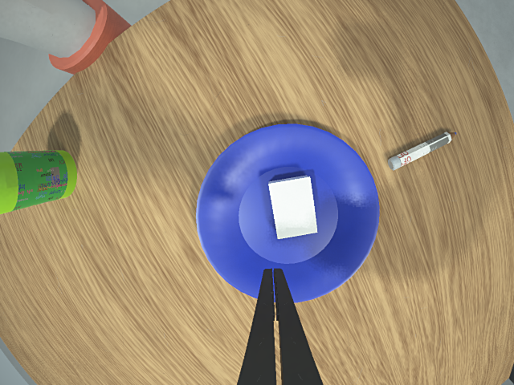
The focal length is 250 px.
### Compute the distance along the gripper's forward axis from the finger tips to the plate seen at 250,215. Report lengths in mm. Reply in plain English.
The approach-axis offset between the TCP and the plate seen at 250,215 is 67 millimeters.

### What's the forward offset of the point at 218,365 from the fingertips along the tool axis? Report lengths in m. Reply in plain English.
The axial distance from the jaws to the point at 218,365 is 0.012 meters.

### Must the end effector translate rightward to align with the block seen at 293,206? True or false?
true

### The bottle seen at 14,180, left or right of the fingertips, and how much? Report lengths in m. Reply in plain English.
To be in line with the bottle seen at 14,180, the fingertips should slide 0.204 meters left.

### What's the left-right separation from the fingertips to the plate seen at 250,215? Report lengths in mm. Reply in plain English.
Seen from the wrist camera, the plate seen at 250,215 is offset from the fingertips by 16 millimeters left.

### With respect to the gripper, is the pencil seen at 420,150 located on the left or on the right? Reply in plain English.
Compared with the jaws, the pencil seen at 420,150 is off to the right.

